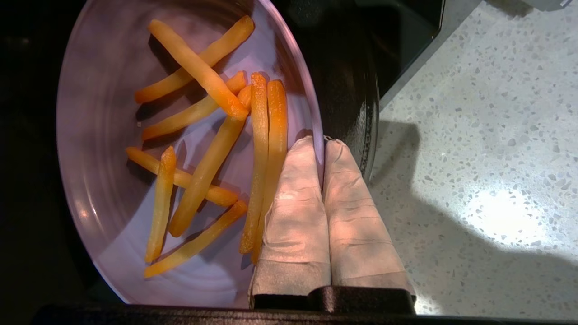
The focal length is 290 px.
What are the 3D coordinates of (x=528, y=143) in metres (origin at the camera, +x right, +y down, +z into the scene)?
(0.153, -0.013, 0.185)

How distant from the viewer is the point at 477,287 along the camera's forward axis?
0.196 meters

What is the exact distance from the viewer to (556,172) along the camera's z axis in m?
0.180

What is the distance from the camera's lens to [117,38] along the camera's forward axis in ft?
0.565

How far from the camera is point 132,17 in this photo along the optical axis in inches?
6.64

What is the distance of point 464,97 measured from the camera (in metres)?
0.195

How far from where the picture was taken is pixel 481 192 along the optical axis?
0.641 ft

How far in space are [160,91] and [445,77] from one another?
19.1 cm

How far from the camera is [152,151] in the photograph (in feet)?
0.653

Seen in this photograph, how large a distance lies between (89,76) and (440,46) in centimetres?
22.7

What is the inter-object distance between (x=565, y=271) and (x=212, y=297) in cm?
22.0

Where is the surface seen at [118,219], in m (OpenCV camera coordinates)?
(-0.117, 0.038, 0.198)

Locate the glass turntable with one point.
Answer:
(356, 109)

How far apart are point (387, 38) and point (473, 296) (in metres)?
0.182

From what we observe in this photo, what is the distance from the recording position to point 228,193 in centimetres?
17.0
